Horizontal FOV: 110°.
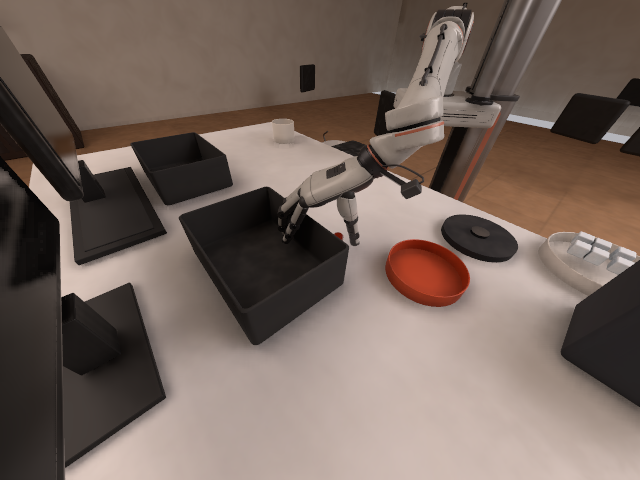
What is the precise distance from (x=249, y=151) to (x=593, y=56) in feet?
22.068

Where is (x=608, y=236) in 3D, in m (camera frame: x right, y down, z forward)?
(2.384, -0.029, 1.863)

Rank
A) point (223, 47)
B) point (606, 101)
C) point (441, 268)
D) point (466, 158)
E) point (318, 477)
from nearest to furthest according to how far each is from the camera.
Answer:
point (318, 477)
point (441, 268)
point (466, 158)
point (606, 101)
point (223, 47)

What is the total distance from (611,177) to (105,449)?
4.663m

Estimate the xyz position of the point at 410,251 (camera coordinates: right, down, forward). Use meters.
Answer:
(0.229, 0.029, 0.570)

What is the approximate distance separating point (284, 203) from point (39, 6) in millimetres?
4753

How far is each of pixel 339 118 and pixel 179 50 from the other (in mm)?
2850

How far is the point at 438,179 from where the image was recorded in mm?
1179

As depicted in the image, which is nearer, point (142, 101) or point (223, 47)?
point (142, 101)

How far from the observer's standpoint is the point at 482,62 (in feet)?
2.902

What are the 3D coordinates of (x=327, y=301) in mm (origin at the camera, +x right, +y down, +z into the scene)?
(15, 125, 457)

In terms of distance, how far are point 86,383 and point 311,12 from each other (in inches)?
255.44

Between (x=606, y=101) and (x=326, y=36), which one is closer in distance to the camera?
(x=606, y=101)

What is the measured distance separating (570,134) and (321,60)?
5022mm

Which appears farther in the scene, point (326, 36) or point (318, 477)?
point (326, 36)

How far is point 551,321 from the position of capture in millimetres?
440

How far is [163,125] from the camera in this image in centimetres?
372.9

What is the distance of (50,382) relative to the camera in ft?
0.683

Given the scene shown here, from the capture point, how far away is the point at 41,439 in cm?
17.3

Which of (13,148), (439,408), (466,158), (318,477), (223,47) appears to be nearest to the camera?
(318,477)

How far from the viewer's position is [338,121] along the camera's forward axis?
4.264 m

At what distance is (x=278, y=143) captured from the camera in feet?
3.731

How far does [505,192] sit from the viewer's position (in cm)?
237.5
